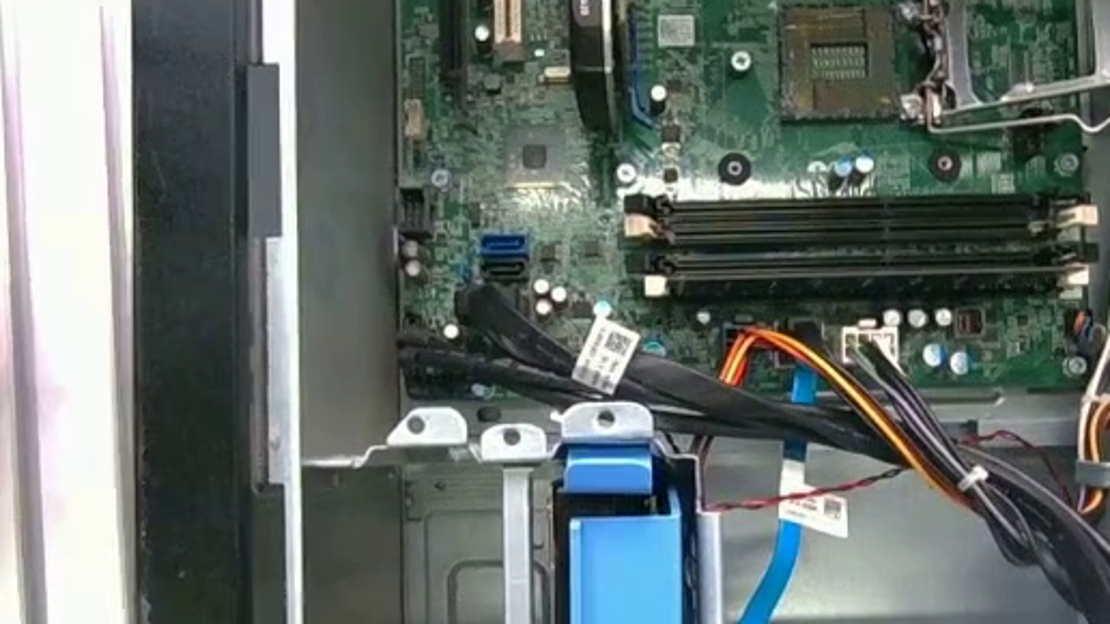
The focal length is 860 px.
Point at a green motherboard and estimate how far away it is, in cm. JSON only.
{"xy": [769, 69], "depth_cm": 30.8}
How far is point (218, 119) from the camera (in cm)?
14.9
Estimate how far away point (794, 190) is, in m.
0.31
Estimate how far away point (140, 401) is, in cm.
14.8
